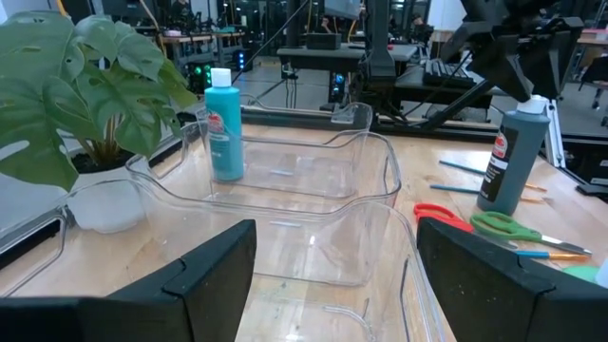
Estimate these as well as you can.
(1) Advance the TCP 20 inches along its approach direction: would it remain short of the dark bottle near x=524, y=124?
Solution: No
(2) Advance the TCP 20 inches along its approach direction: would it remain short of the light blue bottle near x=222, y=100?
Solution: No
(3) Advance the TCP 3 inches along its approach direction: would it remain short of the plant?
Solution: Yes
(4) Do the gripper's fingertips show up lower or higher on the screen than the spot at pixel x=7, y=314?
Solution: The gripper's fingertips are higher in the 2D image.
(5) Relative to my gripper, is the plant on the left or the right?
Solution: The answer is left.
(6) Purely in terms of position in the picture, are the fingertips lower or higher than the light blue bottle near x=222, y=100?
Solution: The fingertips are lower in the picture.
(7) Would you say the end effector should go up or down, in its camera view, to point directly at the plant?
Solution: The gripper should go up.
